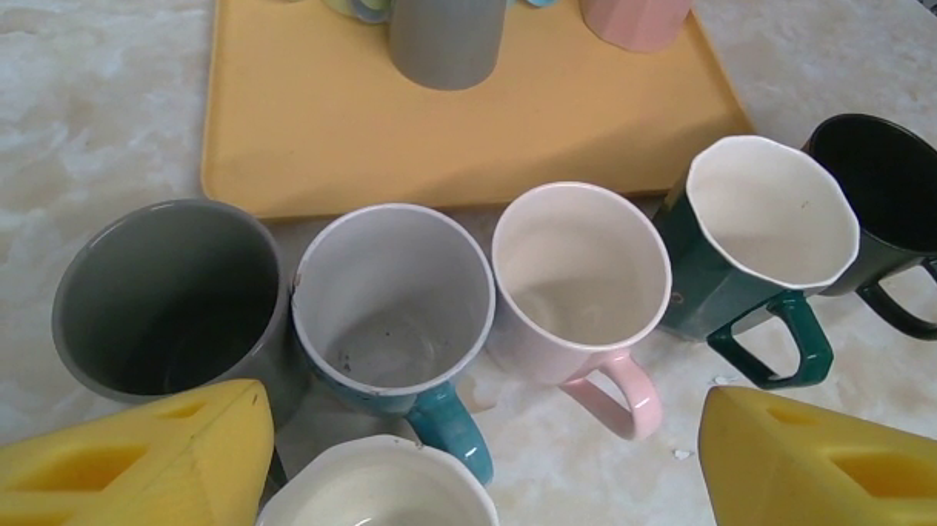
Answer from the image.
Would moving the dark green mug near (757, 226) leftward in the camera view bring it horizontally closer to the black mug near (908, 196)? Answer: no
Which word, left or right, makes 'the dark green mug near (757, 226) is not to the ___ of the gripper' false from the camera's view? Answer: right
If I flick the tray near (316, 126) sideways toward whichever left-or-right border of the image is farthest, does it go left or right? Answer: right
